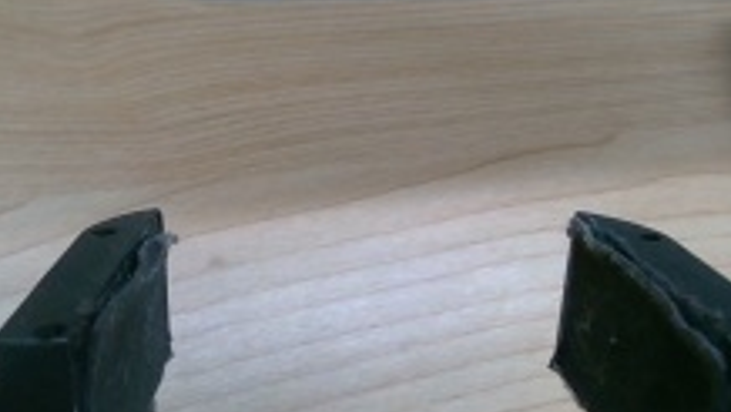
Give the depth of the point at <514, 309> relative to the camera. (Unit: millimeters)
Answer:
About 169 millimeters.
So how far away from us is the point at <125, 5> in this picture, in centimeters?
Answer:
18.6 centimeters or so.
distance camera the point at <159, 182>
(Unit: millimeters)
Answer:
159 millimeters, roughly.
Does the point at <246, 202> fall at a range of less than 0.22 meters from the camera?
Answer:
yes
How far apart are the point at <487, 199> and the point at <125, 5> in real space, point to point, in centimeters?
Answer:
Somewhere around 10.6 centimeters.
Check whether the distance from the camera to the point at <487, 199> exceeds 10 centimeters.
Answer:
yes
